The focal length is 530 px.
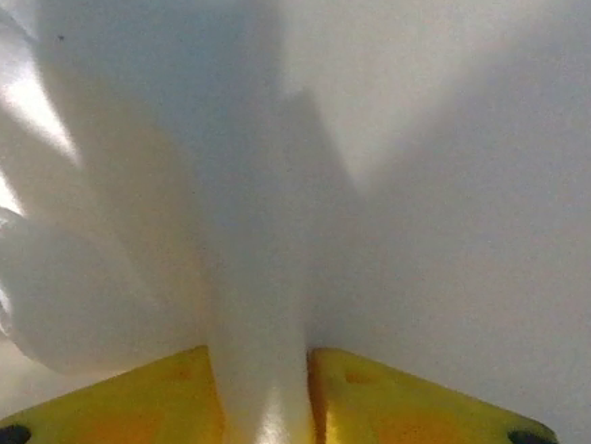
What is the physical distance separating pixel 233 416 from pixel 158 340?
19 millimetres

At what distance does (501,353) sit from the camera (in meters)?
0.102

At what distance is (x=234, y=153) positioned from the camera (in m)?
0.086

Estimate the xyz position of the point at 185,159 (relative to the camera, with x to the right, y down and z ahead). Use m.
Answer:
(-0.018, -0.010, 0.085)

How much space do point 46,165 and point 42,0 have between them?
0.088 ft

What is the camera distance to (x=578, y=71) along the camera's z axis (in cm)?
8.7

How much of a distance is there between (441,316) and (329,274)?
2.2 centimetres

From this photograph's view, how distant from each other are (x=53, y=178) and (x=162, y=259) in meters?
0.024

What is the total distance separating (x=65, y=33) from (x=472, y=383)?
9.6 cm

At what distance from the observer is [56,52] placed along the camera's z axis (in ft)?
0.264

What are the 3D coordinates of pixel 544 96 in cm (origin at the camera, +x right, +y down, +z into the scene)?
(4.1, -2.1, 8.8)

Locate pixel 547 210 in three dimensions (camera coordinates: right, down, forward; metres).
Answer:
(0.043, -0.002, 0.094)

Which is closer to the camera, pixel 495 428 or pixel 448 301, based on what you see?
pixel 495 428

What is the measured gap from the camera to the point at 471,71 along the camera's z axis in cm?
8.6

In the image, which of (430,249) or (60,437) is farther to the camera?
(430,249)

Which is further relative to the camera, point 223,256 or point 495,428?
point 223,256

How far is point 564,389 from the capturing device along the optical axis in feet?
0.348

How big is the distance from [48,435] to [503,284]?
0.252 ft

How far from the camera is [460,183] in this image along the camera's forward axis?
91 millimetres

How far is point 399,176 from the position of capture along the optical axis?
0.091 metres

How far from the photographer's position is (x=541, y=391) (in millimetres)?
106
